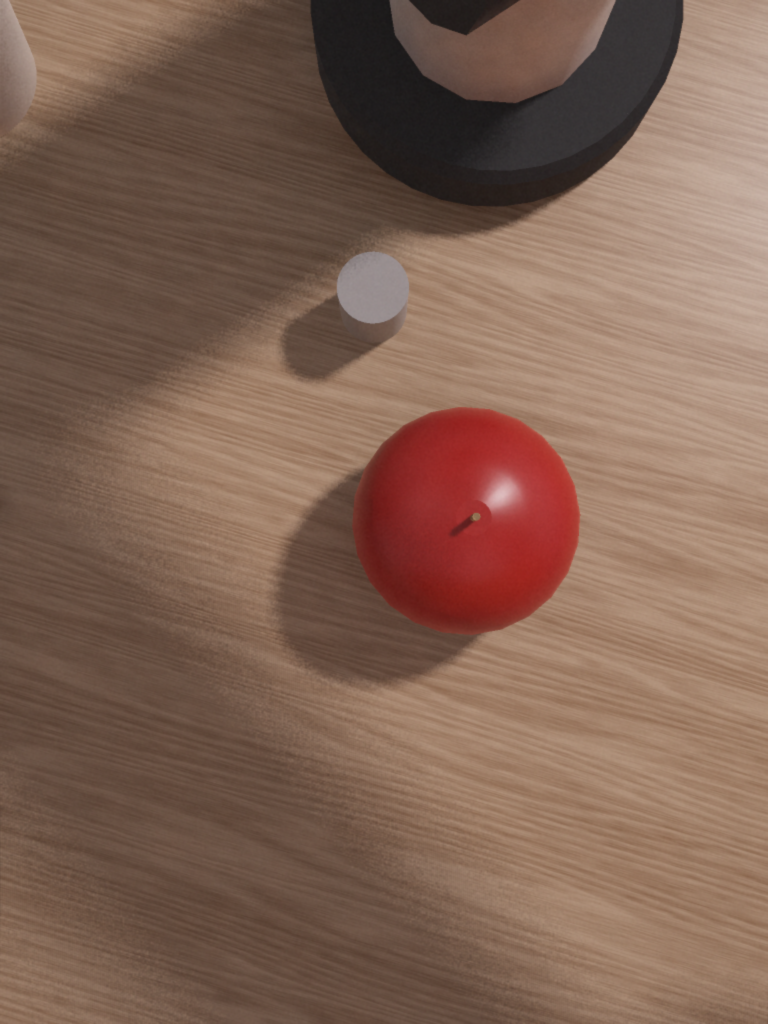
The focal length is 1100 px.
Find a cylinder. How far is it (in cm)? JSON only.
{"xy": [373, 296], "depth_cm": 41.2}
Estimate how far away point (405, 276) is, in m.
0.413
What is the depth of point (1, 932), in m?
0.442
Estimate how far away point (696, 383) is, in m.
0.450
